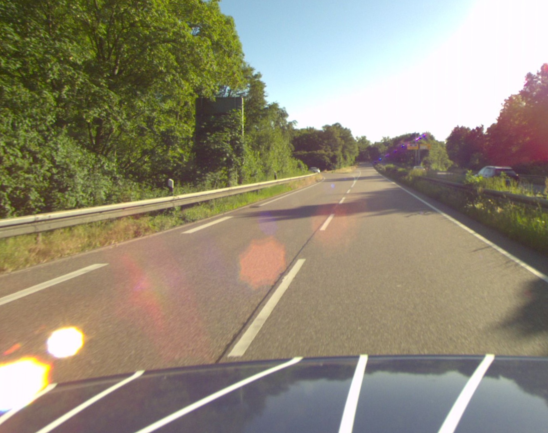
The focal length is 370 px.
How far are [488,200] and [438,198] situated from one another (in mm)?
4441

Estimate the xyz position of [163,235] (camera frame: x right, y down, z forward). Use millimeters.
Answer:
(-2558, 410, 10428)

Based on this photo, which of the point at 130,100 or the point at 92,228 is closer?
the point at 92,228

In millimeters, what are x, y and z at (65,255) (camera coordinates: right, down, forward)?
(-3509, 618, 7915)

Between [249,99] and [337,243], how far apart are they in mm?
54521

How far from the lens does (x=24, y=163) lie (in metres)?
10.9

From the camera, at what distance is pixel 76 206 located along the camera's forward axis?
1127cm

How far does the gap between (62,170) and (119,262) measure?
481cm

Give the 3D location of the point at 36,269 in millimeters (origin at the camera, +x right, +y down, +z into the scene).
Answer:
(-3762, 808, 7572)

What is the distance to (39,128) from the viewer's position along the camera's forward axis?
11.9 m

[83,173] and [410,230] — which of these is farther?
[83,173]

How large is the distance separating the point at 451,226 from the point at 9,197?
409 inches

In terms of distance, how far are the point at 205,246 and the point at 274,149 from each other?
2651cm

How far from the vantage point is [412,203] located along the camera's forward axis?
14.7 metres

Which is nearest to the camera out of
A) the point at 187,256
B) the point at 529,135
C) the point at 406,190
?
the point at 187,256

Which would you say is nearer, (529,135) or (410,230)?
(410,230)

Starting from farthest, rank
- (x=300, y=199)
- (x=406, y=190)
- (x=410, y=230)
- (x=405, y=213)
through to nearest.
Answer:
1. (x=406, y=190)
2. (x=300, y=199)
3. (x=405, y=213)
4. (x=410, y=230)

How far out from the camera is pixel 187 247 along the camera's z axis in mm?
8954

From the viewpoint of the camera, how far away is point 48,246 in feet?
26.6

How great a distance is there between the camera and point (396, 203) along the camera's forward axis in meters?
14.7

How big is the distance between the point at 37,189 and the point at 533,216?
1225 centimetres

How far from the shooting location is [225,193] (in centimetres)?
1493

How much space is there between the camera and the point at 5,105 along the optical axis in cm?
1076
